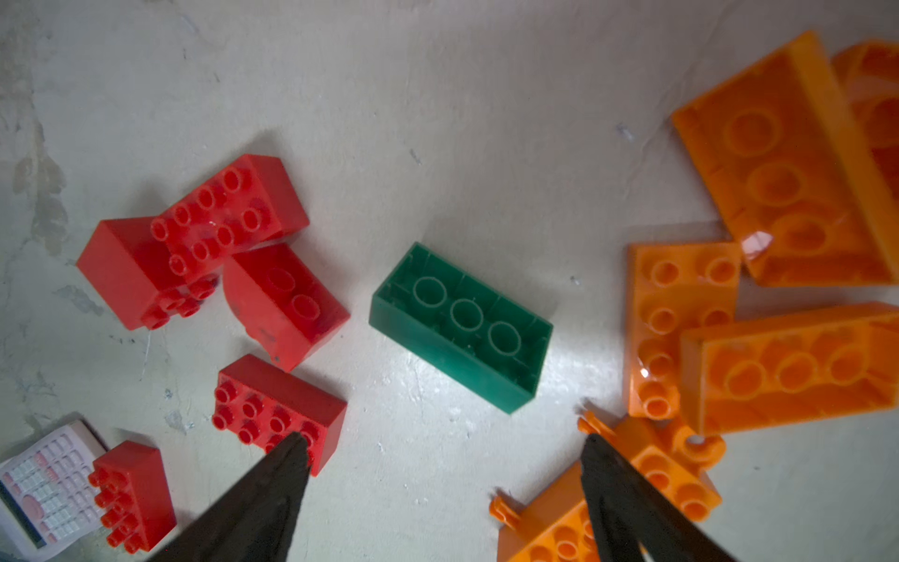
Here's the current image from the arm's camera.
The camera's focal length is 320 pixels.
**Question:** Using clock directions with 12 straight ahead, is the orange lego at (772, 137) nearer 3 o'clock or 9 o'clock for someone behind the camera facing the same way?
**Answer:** 3 o'clock

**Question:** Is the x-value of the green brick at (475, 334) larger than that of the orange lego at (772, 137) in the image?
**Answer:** no

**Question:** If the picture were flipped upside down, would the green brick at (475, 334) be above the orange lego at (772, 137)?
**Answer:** yes

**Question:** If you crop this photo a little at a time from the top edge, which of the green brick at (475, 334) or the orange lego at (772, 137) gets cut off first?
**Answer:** the orange lego

